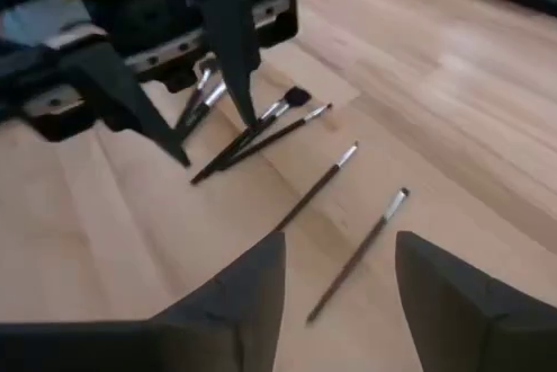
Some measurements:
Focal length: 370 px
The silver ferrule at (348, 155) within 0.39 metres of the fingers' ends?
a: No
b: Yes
b
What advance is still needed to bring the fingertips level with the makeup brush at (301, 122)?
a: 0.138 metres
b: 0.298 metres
b
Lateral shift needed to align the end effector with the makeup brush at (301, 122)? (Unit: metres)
Left 0.020 metres
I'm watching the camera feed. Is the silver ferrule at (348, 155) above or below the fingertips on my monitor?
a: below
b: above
b
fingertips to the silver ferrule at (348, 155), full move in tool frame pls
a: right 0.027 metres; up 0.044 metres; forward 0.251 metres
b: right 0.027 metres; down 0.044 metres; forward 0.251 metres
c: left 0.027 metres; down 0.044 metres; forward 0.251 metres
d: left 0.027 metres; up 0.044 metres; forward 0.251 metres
b
